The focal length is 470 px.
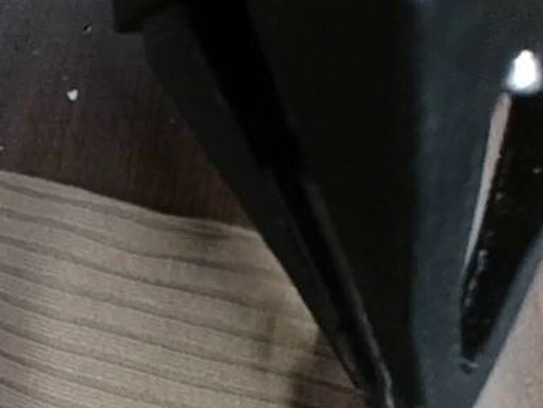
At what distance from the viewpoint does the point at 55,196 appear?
110mm

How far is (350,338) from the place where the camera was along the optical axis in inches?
3.19

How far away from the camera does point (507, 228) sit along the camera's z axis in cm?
6.9

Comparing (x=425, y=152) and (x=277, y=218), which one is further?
(x=277, y=218)

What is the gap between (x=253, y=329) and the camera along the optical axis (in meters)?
0.11

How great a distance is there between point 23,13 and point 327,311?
126 mm

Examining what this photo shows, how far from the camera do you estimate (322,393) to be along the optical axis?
4.12 inches

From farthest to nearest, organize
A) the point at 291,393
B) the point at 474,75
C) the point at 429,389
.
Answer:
1. the point at 291,393
2. the point at 429,389
3. the point at 474,75

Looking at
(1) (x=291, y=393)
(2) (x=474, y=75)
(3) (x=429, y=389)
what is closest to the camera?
(2) (x=474, y=75)

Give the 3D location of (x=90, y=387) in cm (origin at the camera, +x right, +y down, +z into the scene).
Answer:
(-4.3, 4.1, 9.8)

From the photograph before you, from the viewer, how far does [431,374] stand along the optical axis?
65 mm

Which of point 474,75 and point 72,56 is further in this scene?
point 72,56

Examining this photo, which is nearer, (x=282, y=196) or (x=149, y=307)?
(x=282, y=196)

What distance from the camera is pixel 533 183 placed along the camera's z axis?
2.57 inches

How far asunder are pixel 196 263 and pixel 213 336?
0.02m

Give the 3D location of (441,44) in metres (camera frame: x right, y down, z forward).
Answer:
(0.012, -0.012, 0.032)

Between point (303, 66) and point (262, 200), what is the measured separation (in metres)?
0.03

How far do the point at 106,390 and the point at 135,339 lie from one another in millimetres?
14

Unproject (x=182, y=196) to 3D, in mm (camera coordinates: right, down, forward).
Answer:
(-22, -2, 115)

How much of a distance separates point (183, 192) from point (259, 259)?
0.083 feet

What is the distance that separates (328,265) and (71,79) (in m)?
0.09

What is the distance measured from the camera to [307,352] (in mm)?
107

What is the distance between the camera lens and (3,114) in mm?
115
